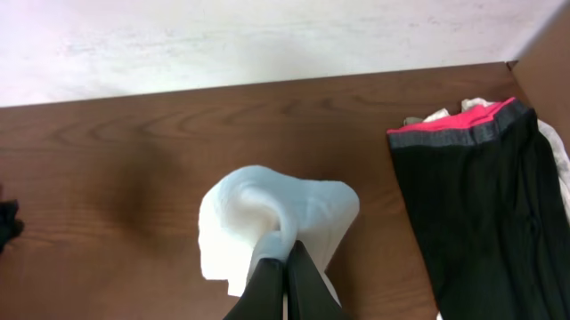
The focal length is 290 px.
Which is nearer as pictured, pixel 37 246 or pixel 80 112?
pixel 37 246

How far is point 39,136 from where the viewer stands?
66.2cm

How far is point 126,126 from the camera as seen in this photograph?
0.664 m

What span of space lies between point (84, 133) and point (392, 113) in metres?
0.706

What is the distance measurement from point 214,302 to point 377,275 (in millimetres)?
281

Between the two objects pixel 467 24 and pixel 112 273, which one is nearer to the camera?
pixel 112 273

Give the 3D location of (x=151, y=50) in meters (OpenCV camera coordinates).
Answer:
(-0.270, -0.225, 0.594)

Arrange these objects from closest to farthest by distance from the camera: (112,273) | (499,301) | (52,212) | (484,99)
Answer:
(499,301) < (112,273) < (52,212) < (484,99)

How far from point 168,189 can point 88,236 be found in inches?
6.63

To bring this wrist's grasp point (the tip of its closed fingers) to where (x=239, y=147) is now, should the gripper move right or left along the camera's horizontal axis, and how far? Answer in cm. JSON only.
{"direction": "left", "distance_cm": 9.3}

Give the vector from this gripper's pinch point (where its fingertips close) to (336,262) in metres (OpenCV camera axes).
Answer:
(0.095, 0.148, 0.411)

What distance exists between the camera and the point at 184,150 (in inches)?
24.66

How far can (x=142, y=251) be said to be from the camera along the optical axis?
529 millimetres

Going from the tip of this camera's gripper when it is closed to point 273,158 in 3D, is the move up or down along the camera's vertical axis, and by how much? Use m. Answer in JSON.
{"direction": "up", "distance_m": 0.035}

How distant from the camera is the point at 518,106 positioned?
61.3 cm

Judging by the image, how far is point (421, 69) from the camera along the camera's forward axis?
705 millimetres

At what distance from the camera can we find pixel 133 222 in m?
0.555

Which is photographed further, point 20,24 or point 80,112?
point 80,112

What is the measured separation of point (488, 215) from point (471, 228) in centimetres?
4.0

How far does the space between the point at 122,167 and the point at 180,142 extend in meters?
0.131

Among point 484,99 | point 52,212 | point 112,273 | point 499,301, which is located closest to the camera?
point 499,301

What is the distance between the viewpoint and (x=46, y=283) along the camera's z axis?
510 mm

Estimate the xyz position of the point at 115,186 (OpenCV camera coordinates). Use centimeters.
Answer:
(-34.6, 5.7, 59.4)

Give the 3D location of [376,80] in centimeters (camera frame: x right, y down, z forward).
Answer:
(22.7, -18.9, 69.6)

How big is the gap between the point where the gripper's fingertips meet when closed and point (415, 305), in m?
0.479

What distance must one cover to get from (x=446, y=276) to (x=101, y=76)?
0.795m

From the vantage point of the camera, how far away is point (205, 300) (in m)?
0.486
